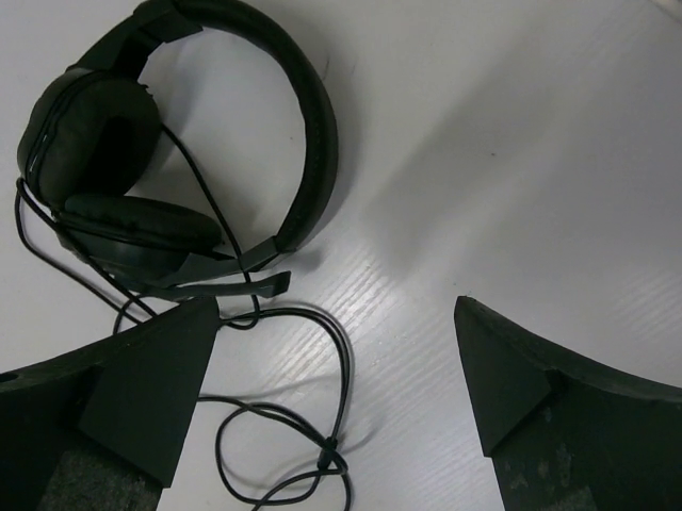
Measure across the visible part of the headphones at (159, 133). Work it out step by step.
True span ≈ 15.9 cm
Edges: (51, 83), (323, 210)
Span in the image = √((323 − 51)² + (210 − 83)²) = 300 px
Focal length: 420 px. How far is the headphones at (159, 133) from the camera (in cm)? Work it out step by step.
Depth = focal length × true span ÷ span in the image = 420 × 15.9 ÷ 300 = 22.3 cm
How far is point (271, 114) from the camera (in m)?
0.254
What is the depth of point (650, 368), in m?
0.213
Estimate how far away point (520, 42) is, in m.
0.209
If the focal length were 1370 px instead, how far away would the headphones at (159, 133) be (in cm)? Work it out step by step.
Depth = focal length × true span ÷ span in the image = 1370 × 15.9 ÷ 300 = 72.6 cm
